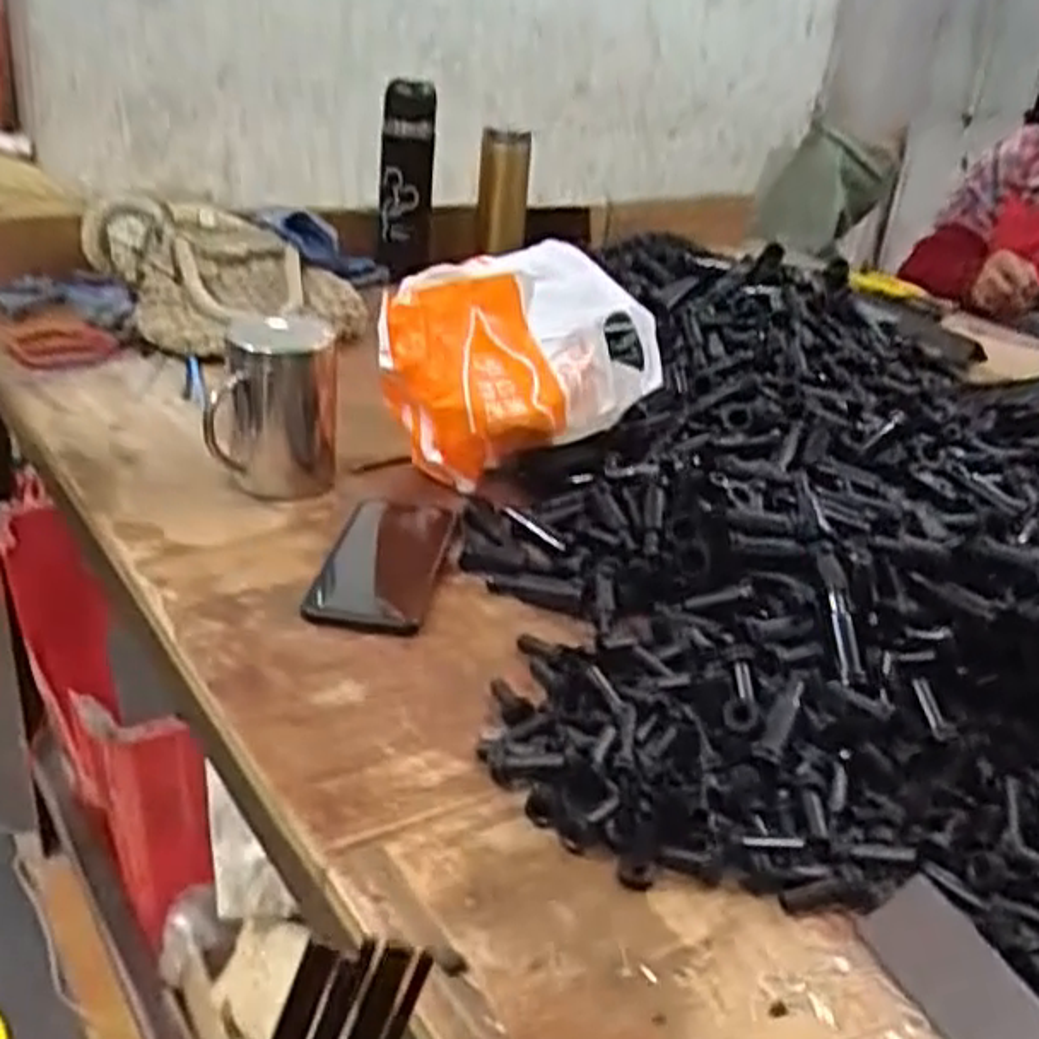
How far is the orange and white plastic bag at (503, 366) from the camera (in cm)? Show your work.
Opposite edges: (389, 409), (632, 295)
Actual size ~ 21.0 cm
Apparent size = sqrt((632 - 389)**2 + (409 - 295)**2) = 268 px
Focal length ~ 1080 px
Depth = focal length * actual size / apparent size = 1080 * 21.0 / 268 = 84.6 cm
